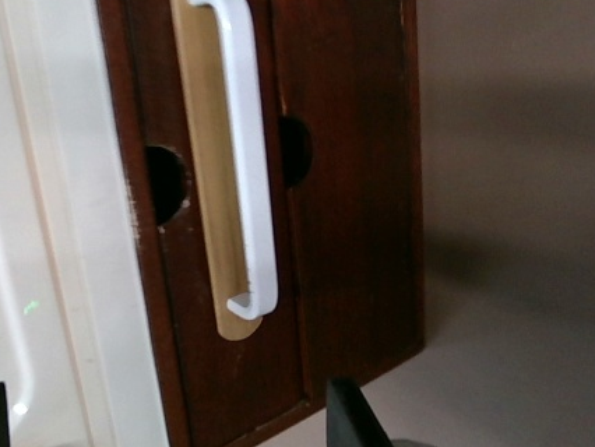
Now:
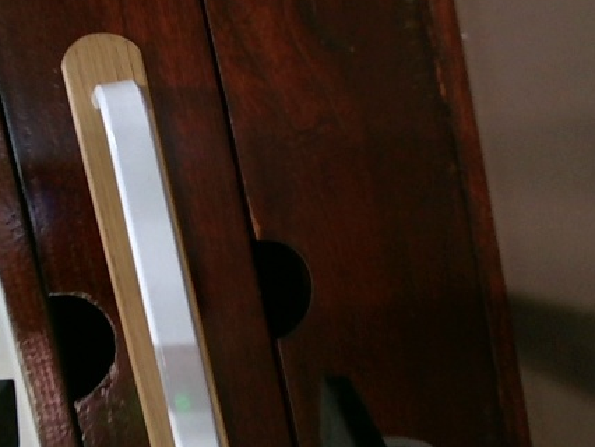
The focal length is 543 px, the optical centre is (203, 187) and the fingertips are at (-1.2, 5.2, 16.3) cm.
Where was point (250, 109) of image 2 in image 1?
[287, 19]
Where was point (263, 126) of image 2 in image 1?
[293, 32]
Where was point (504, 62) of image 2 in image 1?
[444, 5]
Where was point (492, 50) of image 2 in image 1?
out of view
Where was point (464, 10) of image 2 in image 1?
out of view
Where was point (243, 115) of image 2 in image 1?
[282, 23]
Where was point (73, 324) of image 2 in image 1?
[161, 169]
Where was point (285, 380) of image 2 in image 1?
[292, 217]
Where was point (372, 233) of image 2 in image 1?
[351, 118]
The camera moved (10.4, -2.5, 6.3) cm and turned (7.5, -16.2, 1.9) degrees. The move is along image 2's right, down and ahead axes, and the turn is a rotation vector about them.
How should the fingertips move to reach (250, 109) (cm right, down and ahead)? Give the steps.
Same point in image 1: (287, 19)
Lens distortion: small
Corrected for the turn = (287, 19) rotated by (-7.5, 16.2, -1.9) degrees = (445, 78)
Shift in x = 445 - 250 = 195 px
Pixels from centre = 445 - 203 = 242 px
Depth = (focal length * move right - pixels from centre * move ahead) / shift = (543 * 10.4 - 242 * 6.3) / 195 = (5647.2 - 1524.6) / 195 = 4122.6 / 195 = 21.1 cm
Right of the camera = (x - centre x) * depth / focal length = (250 - 203) * 21.1 / 543 = 1.8 cm
Down from the camera = (y - centre y) * depth / focal length = (109 - 187) * 21.1 / 543 = -3.0 cm
Offset = (right, down, depth) - fingertips = (1.8, -3.0, 21.1) - (-1.2, 5.2, 16.3) = (3.0, -8.2, 4.8) cm
Between the fingers? no
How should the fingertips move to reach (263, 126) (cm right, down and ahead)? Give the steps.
Same point in image 1: (293, 32)
Lens distortion: small
Corrected for the turn = (293, 32) rotated by (-7.5, 16.2, -1.9) degrees = (453, 91)
Shift in x = 453 - 263 = 190 px
Pixels from centre = 453 - 203 = 250 px
Depth = (focal length * move right - pixels from centre * move ahead) / shift = (543 * 10.4 - 250 * 6.3) / 190 = (5647.2 - 1575) / 190 = 4072.2 / 190 = 21.4 cm
Right of the camera = (x - centre x) * depth / focal length = (263 - 203) * 21.4 / 543 = 2.4 cm
Down from the camera = (y - centre y) * depth / focal length = (126 - 187) * 21.4 / 543 = -2.4 cm
Offset = (right, down, depth) - fingertips = (2.4, -2.4, 21.4) - (-1.2, 5.2, 16.3) = (3.6, -7.6, 5.1) cm
Between the fingers? no
